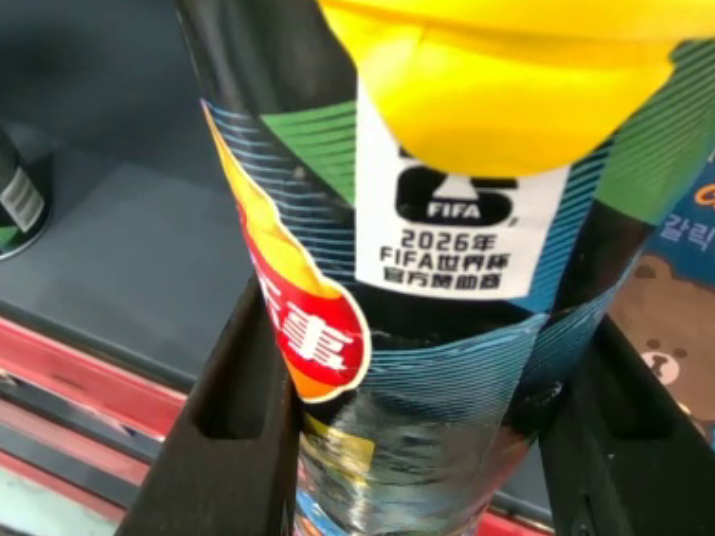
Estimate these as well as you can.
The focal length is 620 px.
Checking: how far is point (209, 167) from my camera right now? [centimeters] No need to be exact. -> 44 centimeters
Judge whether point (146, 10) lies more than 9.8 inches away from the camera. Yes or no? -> Yes
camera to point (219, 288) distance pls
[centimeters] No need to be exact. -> 39 centimeters
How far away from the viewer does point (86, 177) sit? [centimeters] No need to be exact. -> 44 centimeters
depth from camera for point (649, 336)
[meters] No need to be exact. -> 0.25 meters
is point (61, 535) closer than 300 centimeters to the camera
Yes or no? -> Yes
